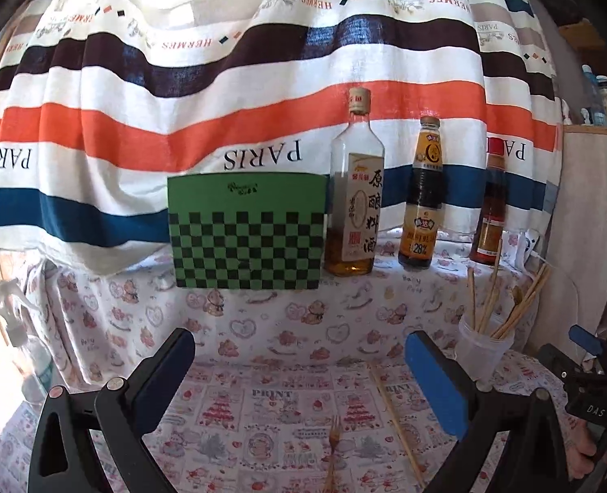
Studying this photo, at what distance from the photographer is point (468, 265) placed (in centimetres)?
38.9

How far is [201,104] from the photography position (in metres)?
0.28

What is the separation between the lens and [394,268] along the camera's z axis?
1.217ft

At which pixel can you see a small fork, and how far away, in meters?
(332, 454), 0.199 meters

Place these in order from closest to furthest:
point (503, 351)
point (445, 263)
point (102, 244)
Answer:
point (503, 351) → point (102, 244) → point (445, 263)

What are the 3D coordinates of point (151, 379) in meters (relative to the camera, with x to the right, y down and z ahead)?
(-0.051, 0.045, 0.064)

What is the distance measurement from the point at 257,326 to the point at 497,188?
493 mm

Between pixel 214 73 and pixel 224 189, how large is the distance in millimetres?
215

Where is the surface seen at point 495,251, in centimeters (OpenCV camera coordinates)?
(38.1, 0.5, 38.8)

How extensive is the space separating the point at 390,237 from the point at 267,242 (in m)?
0.26

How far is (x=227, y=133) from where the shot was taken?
0.32 m

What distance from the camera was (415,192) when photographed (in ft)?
1.16

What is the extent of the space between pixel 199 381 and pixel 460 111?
559 mm

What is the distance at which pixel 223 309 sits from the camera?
1.002ft

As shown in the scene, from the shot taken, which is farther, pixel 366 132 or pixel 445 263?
pixel 445 263

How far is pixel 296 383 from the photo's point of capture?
1.037ft

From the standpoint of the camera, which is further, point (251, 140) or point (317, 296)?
point (251, 140)

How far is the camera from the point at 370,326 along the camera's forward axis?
348 mm
